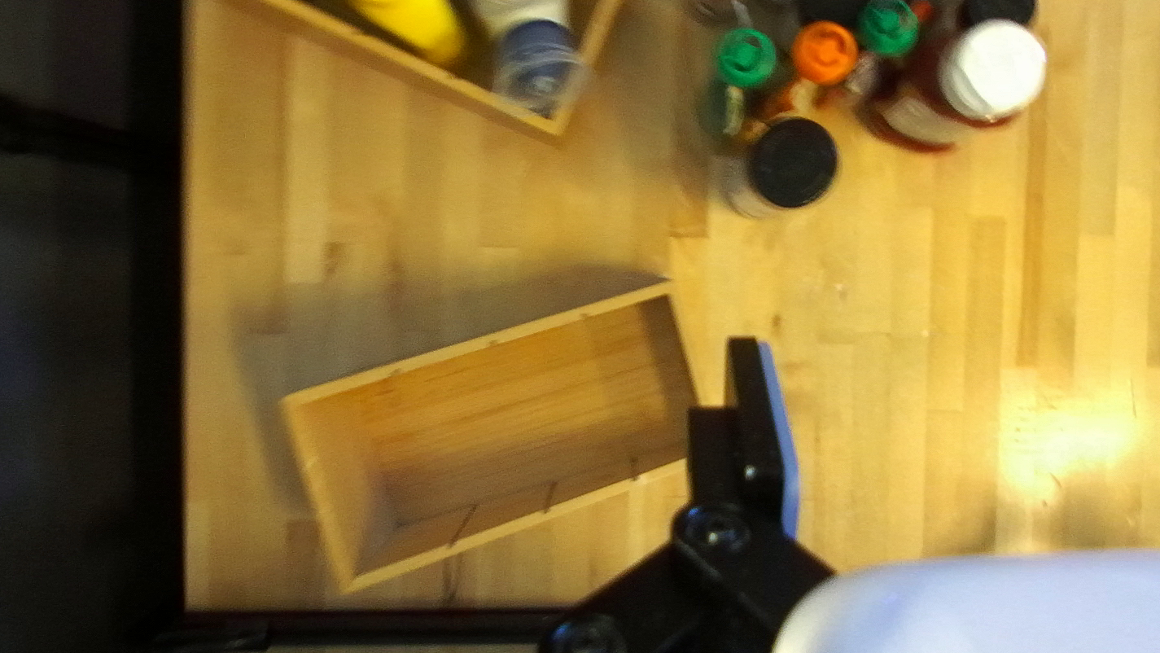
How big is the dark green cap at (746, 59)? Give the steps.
Real size ≈ 3.3 cm
Endpoints: (746, 28), (746, 88)
Size in the image = 88 - 28 = 60 px
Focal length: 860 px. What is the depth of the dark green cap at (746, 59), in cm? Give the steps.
Distance from the camera = focal length · real size / size in the image = 860 · 3.3 / 60 = 47.3 cm
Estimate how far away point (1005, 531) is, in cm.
65.4
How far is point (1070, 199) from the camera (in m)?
0.647
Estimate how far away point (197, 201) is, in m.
0.625
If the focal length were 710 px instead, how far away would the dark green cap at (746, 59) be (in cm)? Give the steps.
Distance from the camera = focal length · real size / size in the image = 710 · 3.3 / 60 = 39.0 cm
